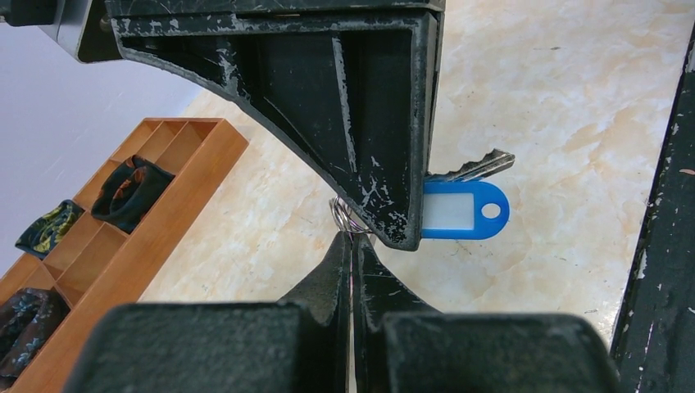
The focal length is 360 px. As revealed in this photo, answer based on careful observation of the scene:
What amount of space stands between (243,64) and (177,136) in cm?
42.2

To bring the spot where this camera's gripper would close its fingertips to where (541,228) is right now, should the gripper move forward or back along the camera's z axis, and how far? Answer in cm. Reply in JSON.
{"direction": "forward", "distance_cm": 7.2}

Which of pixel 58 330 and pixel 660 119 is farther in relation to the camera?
pixel 58 330

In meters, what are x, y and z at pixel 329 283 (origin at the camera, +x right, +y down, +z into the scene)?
(-0.006, 0.022, 0.091)

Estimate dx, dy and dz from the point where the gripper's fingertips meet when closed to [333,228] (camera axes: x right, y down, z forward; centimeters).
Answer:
(-1.7, 0.8, 16.0)

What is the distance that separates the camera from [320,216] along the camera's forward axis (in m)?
0.33

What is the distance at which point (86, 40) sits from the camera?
13.9cm

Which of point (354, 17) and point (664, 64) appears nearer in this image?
point (354, 17)

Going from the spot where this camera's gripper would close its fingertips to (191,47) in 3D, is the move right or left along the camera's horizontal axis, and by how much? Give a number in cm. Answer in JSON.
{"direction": "left", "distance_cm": 5.4}

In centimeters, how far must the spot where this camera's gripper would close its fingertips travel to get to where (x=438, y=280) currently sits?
10.9

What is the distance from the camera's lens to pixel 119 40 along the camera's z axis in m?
0.11

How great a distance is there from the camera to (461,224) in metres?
0.13

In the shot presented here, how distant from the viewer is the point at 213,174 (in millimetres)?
437

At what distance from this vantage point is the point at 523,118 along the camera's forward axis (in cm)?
27.6

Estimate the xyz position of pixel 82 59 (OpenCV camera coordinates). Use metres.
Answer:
(-0.111, -0.056, 0.143)

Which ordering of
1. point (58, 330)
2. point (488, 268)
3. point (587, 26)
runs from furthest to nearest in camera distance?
point (58, 330), point (587, 26), point (488, 268)

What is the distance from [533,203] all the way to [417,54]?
0.18 metres

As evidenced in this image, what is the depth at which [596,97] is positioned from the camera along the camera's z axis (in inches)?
10.07

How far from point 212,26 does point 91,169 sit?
657mm

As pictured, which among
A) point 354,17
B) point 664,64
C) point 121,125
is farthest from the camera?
point 121,125

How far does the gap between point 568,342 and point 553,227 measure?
0.21 metres

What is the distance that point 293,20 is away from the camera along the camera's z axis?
0.299 feet

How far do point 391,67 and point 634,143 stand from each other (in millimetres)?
209

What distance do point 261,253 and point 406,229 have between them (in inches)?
9.33

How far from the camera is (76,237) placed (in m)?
0.47

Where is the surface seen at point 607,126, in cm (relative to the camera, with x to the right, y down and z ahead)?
(17.3, -4.8, 23.9)

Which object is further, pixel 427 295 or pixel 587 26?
pixel 587 26
